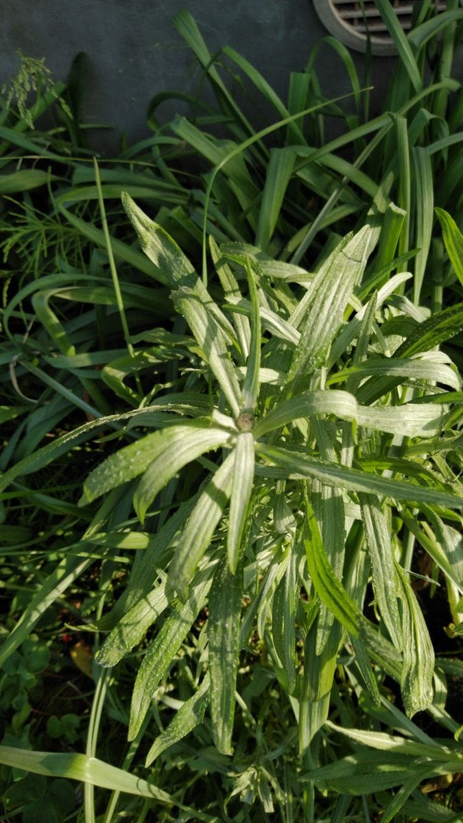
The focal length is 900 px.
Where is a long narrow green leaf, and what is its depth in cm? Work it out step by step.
Pixel: (224, 650)
Edge pixels: (222, 752), (226, 558)
Size in pixels = sqrt((226 - 222)^2 + (752 - 558)^2) = 194 px
Actual size ≈ 9.0 cm
Depth = focal length * actual size / size in pixels = 900 * 9.0 / 194 = 41.8 cm
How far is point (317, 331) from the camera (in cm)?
42.7
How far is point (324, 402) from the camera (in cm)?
38.4
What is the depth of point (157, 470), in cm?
36.7
